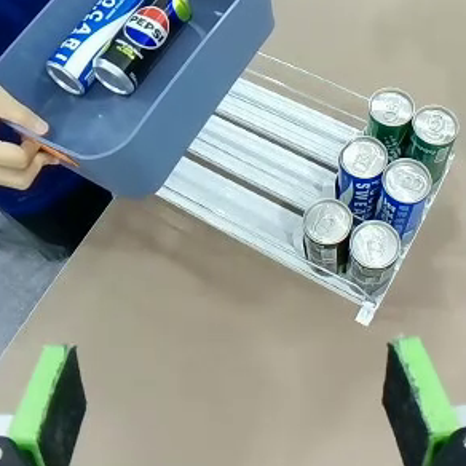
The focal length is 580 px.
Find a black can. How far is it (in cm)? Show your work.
Pixel: (149, 29)
Edges: (124, 25), (161, 53)
Apparent span = √((161 − 124)² + (53 − 25)²) = 46 px
True span ≈ 4.8 cm
Depth = focal length × true span ÷ apparent span = 580 × 4.8 ÷ 46 = 60.5 cm
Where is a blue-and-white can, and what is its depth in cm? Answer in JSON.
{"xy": [404, 181], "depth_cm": 57.6}
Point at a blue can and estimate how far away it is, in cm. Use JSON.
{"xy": [71, 64], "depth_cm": 55.5}
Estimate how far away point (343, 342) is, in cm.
64.8
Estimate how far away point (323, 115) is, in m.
0.788
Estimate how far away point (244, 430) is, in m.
0.616
